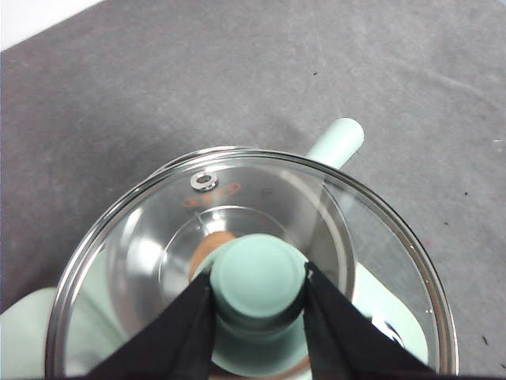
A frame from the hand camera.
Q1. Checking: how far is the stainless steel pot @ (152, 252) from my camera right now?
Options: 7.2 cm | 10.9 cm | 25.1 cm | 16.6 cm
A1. 16.6 cm

